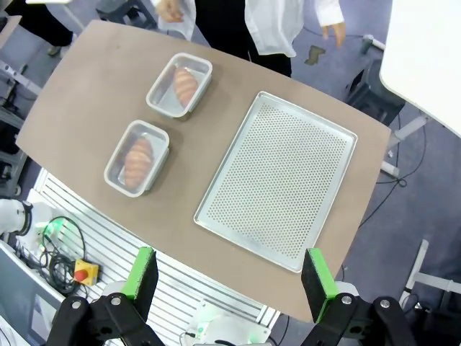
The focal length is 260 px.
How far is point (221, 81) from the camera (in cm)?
73.4
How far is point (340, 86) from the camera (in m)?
1.65
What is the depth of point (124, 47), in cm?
78.8
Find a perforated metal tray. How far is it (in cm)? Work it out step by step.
Pixel: (277, 178)
Opposite edges: (226, 154), (330, 206)
Size in pixels = sqrt((330 - 226)^2 + (206 - 154)^2) = 116 px
Physical size ≈ 30.8 cm
Distance from the camera = focal length * physical size / size in pixels = 260 * 30.8 / 116 = 69.0 cm
